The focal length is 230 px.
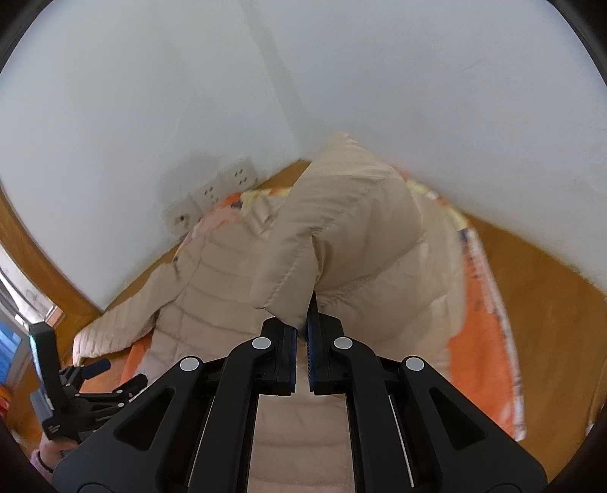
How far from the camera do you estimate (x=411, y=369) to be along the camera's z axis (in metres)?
0.061

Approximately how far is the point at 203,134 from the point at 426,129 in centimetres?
47.3

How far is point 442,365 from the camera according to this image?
182 mm

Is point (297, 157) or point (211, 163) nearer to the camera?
point (211, 163)

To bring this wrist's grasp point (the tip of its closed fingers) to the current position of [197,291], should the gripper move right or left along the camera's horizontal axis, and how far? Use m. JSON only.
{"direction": "left", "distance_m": 0.175}

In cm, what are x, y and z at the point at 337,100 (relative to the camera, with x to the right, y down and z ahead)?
(7.9, -29.8, 40.8)

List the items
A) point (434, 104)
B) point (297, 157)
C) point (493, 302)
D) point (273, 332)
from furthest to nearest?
1. point (297, 157)
2. point (434, 104)
3. point (493, 302)
4. point (273, 332)

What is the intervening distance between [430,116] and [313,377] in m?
0.390

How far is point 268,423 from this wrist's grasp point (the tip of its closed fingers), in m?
0.168

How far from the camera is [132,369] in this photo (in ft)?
1.010

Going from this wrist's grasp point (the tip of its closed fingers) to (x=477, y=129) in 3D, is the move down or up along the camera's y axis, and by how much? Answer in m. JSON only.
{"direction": "up", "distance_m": 0.206}

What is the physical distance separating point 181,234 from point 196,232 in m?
0.082

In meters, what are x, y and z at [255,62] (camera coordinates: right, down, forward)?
(-0.109, -0.459, 0.443)

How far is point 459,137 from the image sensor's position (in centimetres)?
26.7

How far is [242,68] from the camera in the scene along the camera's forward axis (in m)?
0.438

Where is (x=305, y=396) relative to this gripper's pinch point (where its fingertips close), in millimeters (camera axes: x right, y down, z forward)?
(6, 122, 76)

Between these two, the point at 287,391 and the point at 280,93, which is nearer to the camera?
the point at 287,391

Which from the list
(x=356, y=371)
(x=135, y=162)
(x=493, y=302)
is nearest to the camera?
(x=356, y=371)

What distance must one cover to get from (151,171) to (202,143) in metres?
0.139

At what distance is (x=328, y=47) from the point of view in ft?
1.034

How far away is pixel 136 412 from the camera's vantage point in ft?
0.131

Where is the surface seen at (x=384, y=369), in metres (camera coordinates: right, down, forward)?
(0.030, 0.044, 0.070)

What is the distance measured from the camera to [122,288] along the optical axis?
498mm

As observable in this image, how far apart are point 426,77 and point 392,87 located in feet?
0.226

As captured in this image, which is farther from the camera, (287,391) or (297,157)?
(297,157)

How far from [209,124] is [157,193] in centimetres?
20.7

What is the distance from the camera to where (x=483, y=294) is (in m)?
0.229
